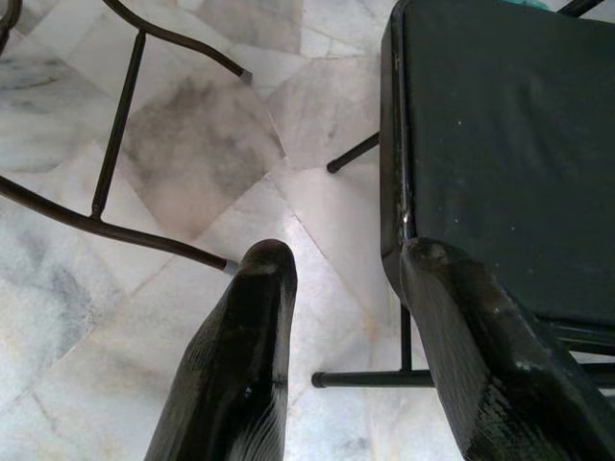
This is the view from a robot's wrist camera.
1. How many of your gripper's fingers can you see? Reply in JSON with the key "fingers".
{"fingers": 2}
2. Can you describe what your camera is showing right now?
Two black gripper fingers reach over a pale marble floor, with a black padded seat on metal legs to the right and dark curved metal legs at the upper left.
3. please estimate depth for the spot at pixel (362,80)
Approx. 91.8 cm
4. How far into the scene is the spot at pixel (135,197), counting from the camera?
Approx. 75.2 cm
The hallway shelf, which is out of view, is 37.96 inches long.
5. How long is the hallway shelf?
37.96 inches
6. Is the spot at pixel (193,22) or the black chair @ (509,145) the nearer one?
The black chair @ (509,145)
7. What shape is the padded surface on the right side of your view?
Rectangular with rounded corners
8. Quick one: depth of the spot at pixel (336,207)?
Approx. 77.4 cm
